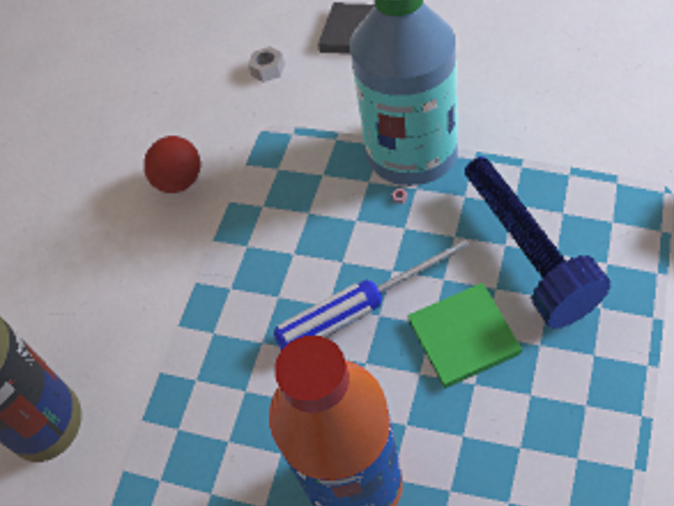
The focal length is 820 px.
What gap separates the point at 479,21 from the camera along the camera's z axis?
0.677 meters

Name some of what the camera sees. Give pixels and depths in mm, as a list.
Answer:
- screwdriver [348,304]: 516 mm
- bottle [334,433]: 352 mm
- bolt [562,281]: 478 mm

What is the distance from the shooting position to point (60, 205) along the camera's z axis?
24.65 inches

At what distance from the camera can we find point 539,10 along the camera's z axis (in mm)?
678

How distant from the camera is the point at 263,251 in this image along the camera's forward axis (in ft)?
1.879

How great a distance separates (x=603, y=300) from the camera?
1.695ft
